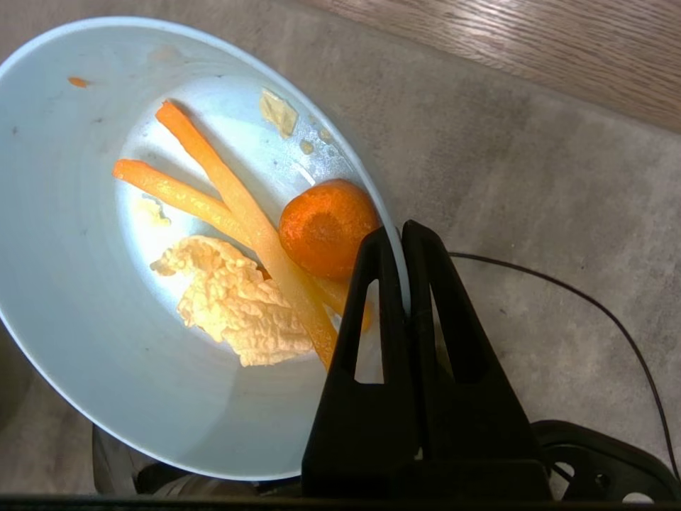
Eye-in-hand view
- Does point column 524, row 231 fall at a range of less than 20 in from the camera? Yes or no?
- no
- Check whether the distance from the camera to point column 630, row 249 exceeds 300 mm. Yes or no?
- yes
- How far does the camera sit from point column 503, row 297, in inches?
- Roughly 27.4 in.
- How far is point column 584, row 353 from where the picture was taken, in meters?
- Point column 584, row 353 sits about 0.695 m away.
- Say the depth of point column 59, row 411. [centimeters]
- Estimated at 93.3 cm.
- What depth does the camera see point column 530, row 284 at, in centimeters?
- The camera is 68.3 cm from point column 530, row 284.
